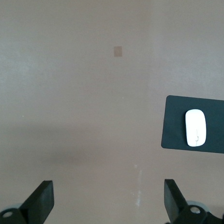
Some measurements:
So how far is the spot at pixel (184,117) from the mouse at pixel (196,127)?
0.047 m
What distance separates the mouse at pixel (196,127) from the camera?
0.532 m
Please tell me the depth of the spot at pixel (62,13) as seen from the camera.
0.546 m
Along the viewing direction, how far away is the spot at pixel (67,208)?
0.600 m
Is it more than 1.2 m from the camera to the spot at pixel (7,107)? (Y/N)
N
